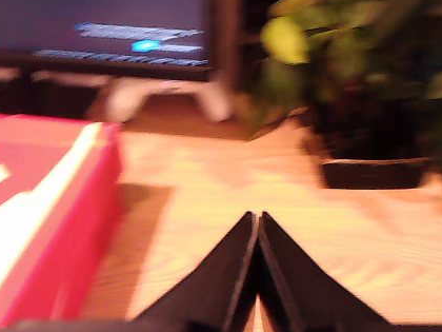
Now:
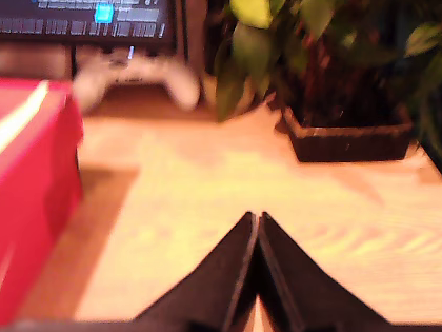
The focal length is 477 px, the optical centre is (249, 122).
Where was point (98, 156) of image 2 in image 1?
[136, 174]
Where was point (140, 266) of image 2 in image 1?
hidden
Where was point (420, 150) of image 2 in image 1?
[439, 176]
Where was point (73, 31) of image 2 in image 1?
[114, 60]
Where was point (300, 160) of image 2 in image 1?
[324, 185]
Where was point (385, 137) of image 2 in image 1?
[406, 168]
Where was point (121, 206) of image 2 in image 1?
[157, 227]
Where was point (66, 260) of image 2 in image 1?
[110, 282]
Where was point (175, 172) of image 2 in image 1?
[206, 192]
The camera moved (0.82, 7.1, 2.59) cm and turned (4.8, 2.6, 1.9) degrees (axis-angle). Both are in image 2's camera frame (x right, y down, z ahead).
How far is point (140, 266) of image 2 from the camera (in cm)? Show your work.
Same point in image 1: hidden, so can't triangulate
Depth ≈ 37.2 cm
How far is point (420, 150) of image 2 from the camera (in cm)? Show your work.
Same point in image 1: (439, 176)
Lens distortion: small
With the camera's turn undone = (439, 176) rotated by (-4.8, -2.6, -1.9) degrees = (419, 210)
Parallax in y = 210 - 150 = 60 px
Pixels from centre = 210 - 122 = 88 px
Depth = (focal length * move down - pixels from centre * move ahead) / parallax = (477 * 7.1 - 88 * 2.59) / 60 = (3386.7 - 227.92) / 60 = 3158.78 / 60 = 52.6 cm
